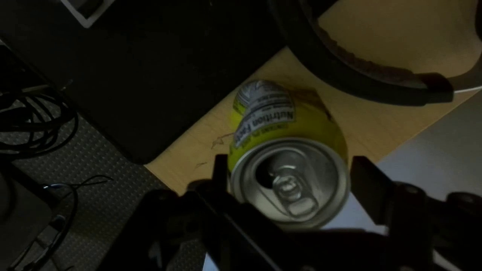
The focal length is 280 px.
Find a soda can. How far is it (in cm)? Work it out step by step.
Position in the image: (290, 158)
Edges: (229, 150), (347, 160)
Apparent span = sqrt((347 - 229)^2 + (160 - 150)^2) = 118 px
True span ≈ 6.1 cm
Distance = focal length * true span / apparent span = 280 * 6.1 / 118 = 14.5 cm
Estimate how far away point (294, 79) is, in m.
0.229
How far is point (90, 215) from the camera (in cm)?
123.9
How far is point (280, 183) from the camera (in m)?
0.138
